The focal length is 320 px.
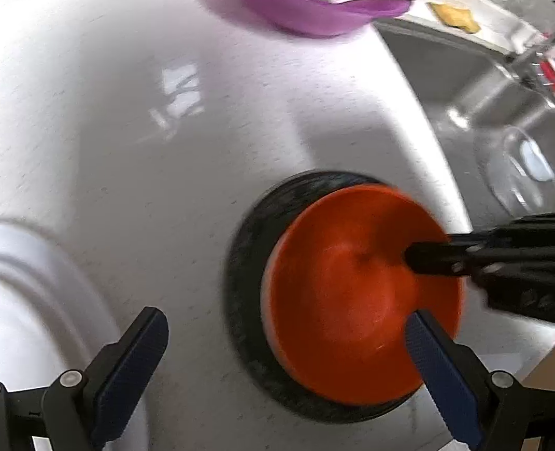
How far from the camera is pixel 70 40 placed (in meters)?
0.255

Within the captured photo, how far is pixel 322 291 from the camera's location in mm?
197

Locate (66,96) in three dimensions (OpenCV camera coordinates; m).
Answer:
(-0.204, -0.123, 0.239)

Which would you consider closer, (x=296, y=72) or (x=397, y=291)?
(x=397, y=291)

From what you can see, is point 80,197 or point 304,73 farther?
point 304,73

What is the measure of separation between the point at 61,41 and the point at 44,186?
0.183 meters

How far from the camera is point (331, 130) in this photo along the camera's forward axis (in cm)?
31.0

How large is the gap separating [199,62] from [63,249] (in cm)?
21.9

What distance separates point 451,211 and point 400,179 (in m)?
0.076

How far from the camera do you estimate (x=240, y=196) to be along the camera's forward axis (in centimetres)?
26.1

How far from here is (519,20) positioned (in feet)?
1.722

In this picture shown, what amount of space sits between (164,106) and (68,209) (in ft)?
0.411

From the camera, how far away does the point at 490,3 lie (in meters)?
0.482

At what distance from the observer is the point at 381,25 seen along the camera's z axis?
17.89 inches

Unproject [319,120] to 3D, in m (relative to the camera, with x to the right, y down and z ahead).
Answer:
(0.042, -0.106, 0.309)

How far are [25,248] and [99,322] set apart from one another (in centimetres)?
8.9

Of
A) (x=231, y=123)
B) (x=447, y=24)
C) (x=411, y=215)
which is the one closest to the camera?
(x=411, y=215)

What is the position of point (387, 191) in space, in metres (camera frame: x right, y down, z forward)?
(0.068, -0.021, 0.189)

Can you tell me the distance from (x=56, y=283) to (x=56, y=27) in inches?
11.70

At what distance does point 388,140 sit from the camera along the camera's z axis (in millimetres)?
328

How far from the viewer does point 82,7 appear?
0.270m

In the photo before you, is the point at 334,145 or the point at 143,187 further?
the point at 334,145

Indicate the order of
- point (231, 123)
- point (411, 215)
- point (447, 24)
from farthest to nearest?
point (447, 24), point (231, 123), point (411, 215)
